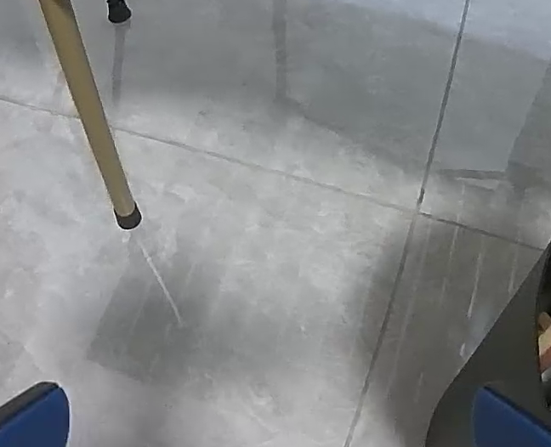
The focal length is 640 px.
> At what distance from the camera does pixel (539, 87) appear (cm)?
65.2
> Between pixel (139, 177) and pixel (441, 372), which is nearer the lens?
pixel (441, 372)
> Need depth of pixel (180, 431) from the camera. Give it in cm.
48.6
